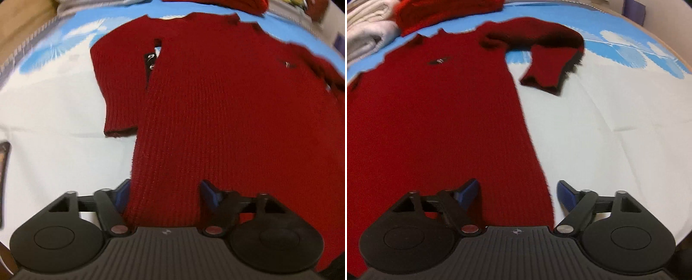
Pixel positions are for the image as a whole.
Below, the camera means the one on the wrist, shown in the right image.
The z-distance from the camera to the spot at pixel (648, 114) is 228 mm.
distance from the white cloth at (616, 129) to the spot at pixel (431, 116) is roughly 277 mm
Of the spot at pixel (530, 189) and the spot at pixel (431, 116), the one farther from the camera is the spot at pixel (431, 116).
In the depth comparison of the white cloth at (616, 129) and the spot at pixel (421, 28), the closer one is the white cloth at (616, 129).
Looking at the spot at pixel (552, 150) and the spot at pixel (534, 49), the camera sits closer to the spot at pixel (552, 150).
Along the camera's viewing axis, the spot at pixel (468, 121) is 198 mm out.
The direct distance between the spot at pixel (534, 49) and the spot at pixel (552, 150) works out to 225 mm.
